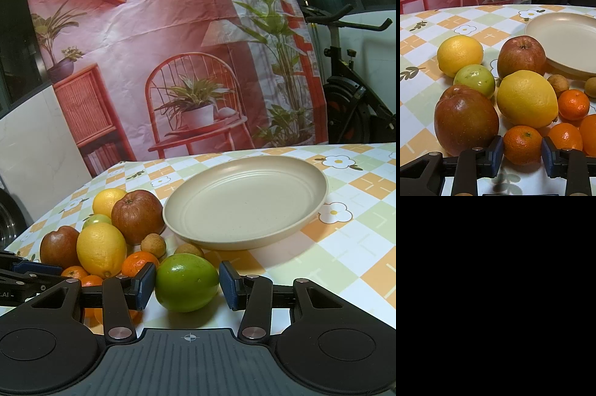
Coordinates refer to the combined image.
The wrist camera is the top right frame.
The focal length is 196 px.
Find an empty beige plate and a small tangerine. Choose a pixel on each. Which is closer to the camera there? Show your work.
Empty beige plate: at (582, 43), depth: about 32.7 cm
Small tangerine: at (522, 144), depth: about 15.0 cm
Comparison: 15.0 < 32.7
Answer: small tangerine
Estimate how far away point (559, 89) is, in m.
0.226
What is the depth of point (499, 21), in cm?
38.6
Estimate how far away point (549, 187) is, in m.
0.164
